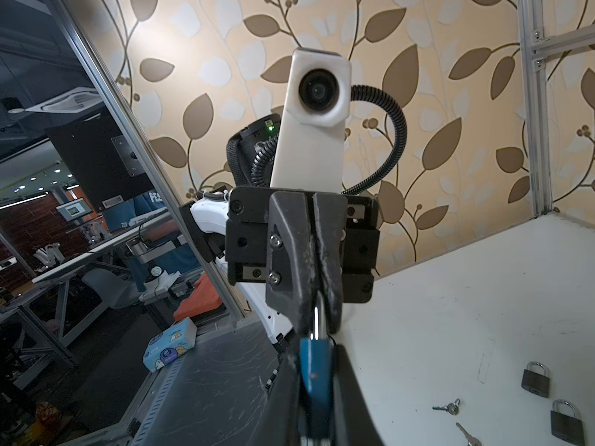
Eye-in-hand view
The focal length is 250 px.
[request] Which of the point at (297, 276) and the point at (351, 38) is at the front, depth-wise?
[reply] the point at (297, 276)
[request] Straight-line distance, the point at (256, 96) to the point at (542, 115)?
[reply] 77.4 cm
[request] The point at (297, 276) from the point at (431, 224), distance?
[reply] 79.3 cm
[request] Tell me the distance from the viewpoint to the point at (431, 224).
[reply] 76.5 cm
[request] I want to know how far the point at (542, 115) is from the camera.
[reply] 61.8 cm
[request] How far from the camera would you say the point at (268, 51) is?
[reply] 62.4 cm
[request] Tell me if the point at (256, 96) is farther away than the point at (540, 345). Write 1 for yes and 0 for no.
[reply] 1
